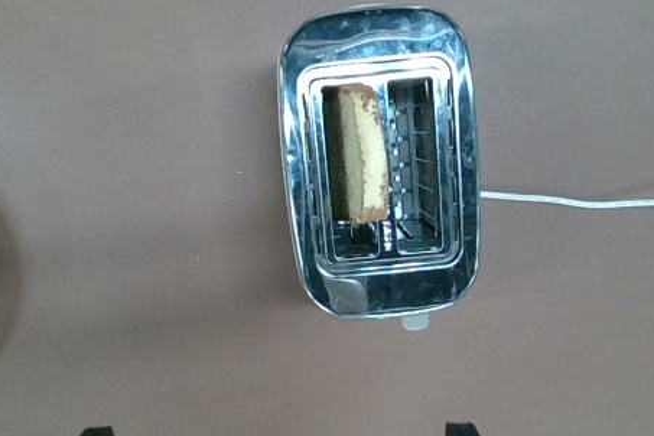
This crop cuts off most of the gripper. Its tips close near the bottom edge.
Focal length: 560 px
Prompt: Horizontal alignment with the toaster @ (378,156) requires moving which way, left or right?
Response: right

Prompt: up or down, gripper frame, gripper line to the toaster @ (378,156), how far
Roughly is fine.
Response: up 85 mm

